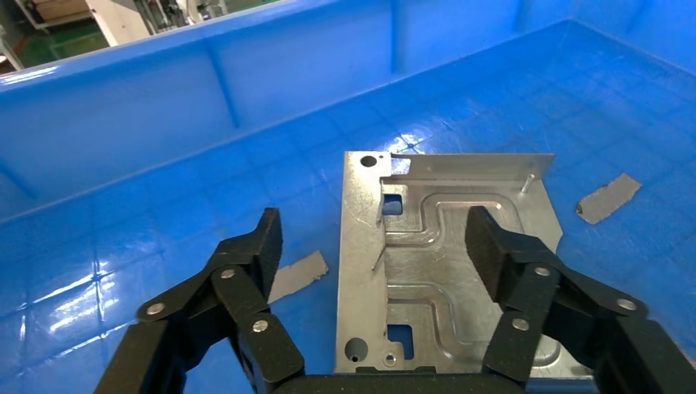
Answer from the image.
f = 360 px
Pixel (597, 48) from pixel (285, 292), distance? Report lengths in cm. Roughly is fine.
47 centimetres
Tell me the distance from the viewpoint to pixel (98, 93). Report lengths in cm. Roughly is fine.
27 centimetres
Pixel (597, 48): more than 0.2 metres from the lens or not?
Yes
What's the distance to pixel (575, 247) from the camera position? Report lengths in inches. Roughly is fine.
10 inches
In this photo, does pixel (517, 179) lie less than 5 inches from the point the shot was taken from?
No
